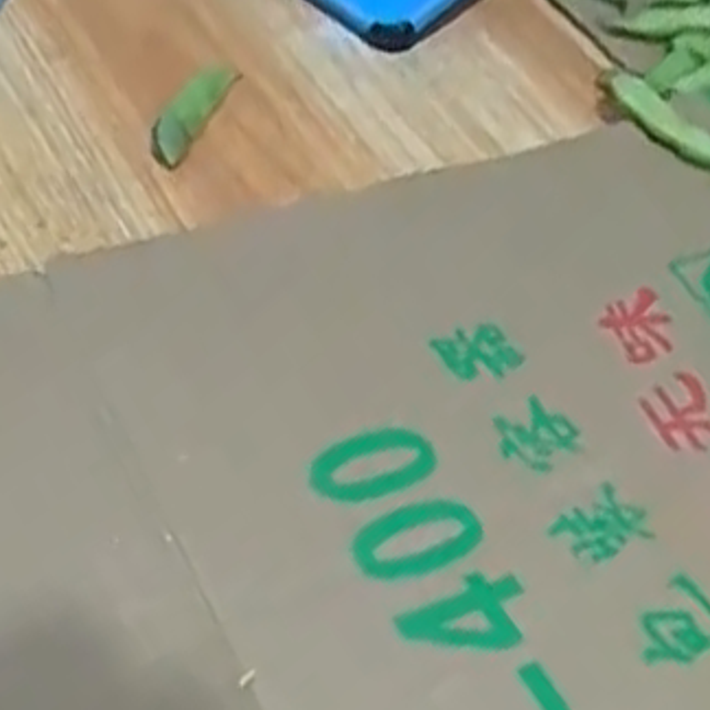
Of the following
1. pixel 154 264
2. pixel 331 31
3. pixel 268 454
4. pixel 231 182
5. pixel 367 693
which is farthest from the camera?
pixel 331 31

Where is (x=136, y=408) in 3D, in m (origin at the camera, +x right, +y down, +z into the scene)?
(-0.056, 0.014, 0.346)

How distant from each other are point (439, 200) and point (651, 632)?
148mm

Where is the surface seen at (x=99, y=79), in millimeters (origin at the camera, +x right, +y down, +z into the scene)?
(-83, -89, 436)

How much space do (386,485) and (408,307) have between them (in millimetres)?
60

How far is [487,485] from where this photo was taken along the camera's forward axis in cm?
35.6

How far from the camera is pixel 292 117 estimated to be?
444 millimetres

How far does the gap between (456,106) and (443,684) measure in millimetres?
219

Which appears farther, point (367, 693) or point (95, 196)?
point (95, 196)

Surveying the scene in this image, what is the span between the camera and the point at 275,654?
0.314 m

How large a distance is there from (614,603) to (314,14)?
0.783ft

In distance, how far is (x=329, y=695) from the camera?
1.017 ft

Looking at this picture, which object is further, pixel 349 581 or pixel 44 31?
pixel 44 31

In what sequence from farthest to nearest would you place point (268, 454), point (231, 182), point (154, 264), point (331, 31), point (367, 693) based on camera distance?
1. point (331, 31)
2. point (231, 182)
3. point (154, 264)
4. point (268, 454)
5. point (367, 693)

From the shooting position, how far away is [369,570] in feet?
1.086

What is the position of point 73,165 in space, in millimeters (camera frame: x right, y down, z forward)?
(-87, -59, 416)

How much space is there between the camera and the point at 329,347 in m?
0.371

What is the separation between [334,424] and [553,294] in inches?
3.34

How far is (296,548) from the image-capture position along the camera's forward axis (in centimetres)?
33.3

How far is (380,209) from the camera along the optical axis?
0.410 metres

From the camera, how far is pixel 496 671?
32.1 cm

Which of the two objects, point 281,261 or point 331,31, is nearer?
point 281,261

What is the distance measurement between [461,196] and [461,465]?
0.101m
